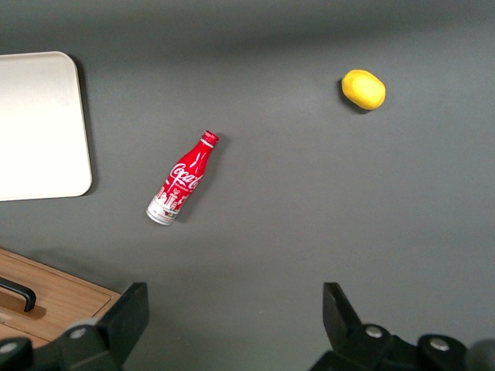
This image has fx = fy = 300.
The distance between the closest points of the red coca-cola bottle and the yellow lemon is 0.235 m.
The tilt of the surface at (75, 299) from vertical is 2 deg.
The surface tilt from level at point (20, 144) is 0 deg.
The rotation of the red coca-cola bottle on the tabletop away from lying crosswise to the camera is 54 deg.
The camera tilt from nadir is 8 deg.
